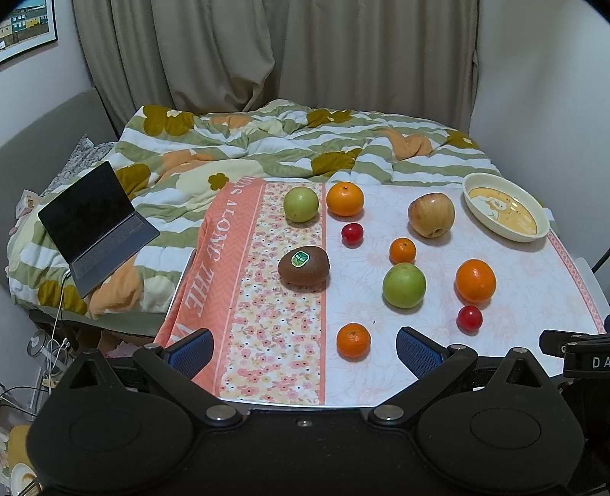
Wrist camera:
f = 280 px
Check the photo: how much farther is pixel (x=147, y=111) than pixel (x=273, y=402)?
71.2 centimeters.
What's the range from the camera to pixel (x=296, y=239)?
About 41.8 centimeters.
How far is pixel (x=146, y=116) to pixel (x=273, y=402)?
~123.5 centimeters
